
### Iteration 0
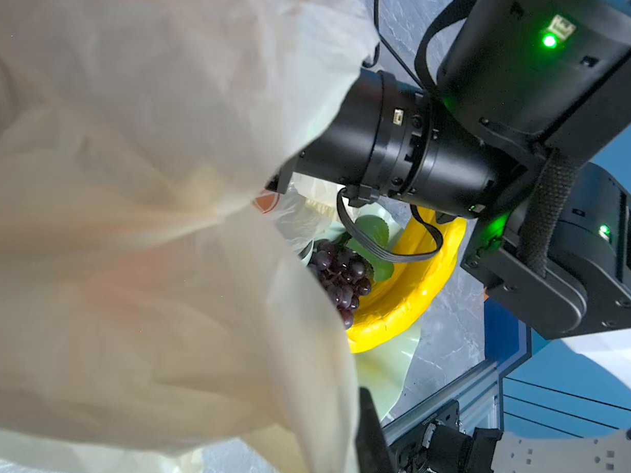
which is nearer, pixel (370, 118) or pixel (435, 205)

pixel (370, 118)

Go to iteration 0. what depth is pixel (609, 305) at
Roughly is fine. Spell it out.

fifteen centimetres

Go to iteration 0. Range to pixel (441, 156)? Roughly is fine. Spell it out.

fifteen centimetres


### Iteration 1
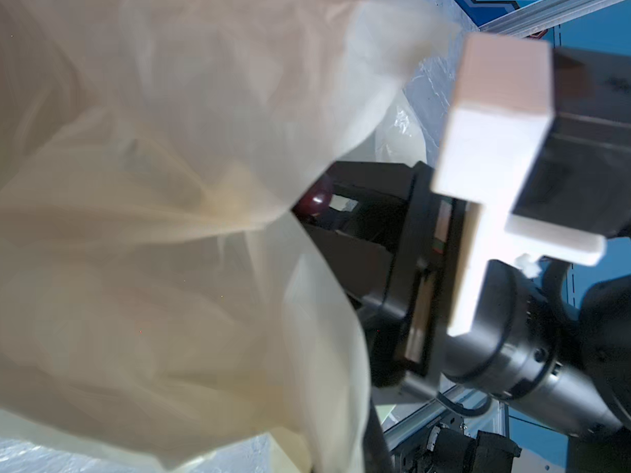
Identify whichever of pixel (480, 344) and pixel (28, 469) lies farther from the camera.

pixel (28, 469)

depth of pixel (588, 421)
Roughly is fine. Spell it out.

sixteen centimetres

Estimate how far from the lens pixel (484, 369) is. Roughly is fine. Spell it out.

fifteen centimetres

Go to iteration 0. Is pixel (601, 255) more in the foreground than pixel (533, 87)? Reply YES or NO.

NO


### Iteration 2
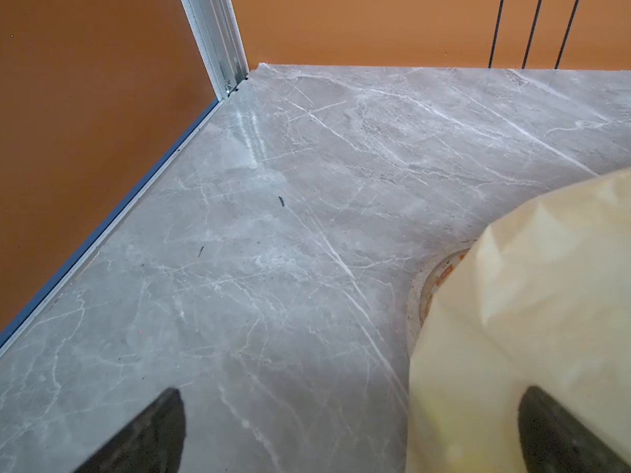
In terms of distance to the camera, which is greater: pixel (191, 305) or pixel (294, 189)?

pixel (294, 189)

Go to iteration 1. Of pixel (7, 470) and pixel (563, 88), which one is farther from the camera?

pixel (7, 470)

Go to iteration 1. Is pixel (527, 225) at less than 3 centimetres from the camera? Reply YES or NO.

NO

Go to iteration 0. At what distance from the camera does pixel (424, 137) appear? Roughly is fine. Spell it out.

fifteen centimetres

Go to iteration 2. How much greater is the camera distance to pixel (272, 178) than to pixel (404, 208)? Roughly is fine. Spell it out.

five centimetres

